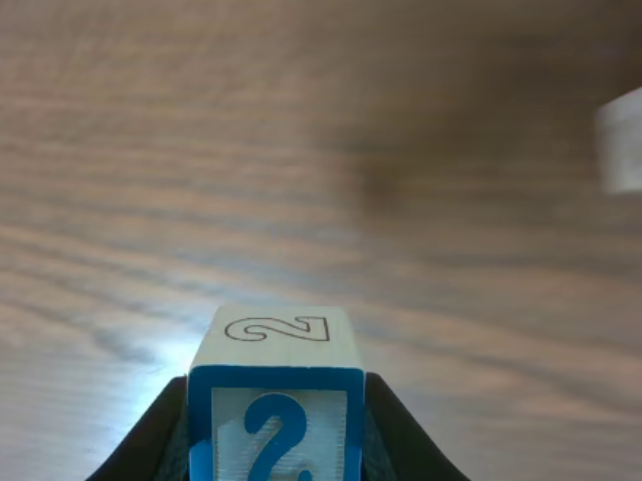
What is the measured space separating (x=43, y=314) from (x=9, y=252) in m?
0.031

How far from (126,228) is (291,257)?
0.069 meters

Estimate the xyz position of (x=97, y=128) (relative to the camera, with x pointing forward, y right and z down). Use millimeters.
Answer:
(185, -92, -46)

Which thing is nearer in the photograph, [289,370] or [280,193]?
[289,370]

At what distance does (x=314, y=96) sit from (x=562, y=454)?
0.510ft

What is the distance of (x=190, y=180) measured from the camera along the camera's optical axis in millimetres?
183

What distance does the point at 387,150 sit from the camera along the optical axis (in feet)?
0.575

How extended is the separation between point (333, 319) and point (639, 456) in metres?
0.141

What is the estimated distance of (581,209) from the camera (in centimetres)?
17.1

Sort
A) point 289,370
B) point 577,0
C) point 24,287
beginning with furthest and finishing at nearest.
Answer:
point 24,287 → point 577,0 → point 289,370

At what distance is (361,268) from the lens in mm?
179

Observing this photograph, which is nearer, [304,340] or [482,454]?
[304,340]

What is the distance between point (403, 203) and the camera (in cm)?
17.6

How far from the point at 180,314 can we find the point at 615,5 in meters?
0.188

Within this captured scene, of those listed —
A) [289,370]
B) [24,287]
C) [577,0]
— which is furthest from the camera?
[24,287]

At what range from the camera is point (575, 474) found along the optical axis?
17.6cm

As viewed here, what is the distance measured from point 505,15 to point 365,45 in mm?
48

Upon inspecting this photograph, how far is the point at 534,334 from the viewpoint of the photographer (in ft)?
0.572

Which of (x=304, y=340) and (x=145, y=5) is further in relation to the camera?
(x=145, y=5)

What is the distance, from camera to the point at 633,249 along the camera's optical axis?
0.170 meters

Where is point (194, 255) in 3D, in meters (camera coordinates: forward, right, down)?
(0.184, -0.050, 0.006)

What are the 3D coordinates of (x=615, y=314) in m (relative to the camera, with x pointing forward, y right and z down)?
(0.172, 0.099, 0.025)

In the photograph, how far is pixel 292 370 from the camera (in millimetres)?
76
